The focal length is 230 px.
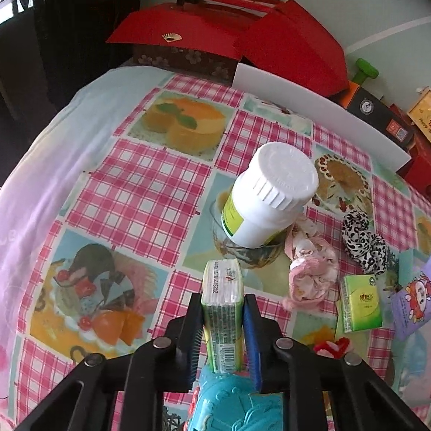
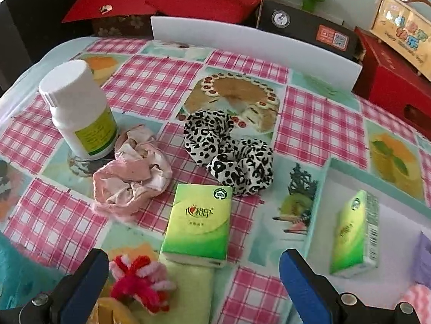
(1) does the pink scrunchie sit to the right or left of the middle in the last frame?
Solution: left
